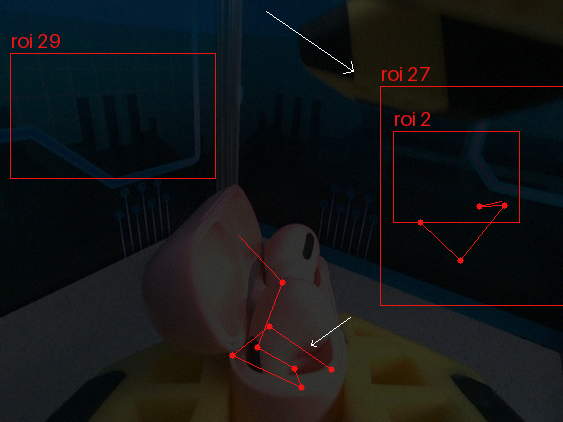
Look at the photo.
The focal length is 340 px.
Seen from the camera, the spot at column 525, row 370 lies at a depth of 18.5 in.
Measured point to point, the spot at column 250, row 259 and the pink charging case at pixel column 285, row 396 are 1.4 in apart.
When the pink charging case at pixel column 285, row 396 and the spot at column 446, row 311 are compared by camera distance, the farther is the spot at column 446, row 311.
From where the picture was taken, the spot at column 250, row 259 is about 3.3 in away.
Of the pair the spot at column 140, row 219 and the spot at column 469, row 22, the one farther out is the spot at column 140, row 219.
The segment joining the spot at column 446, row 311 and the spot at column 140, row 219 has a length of 23.0 in.
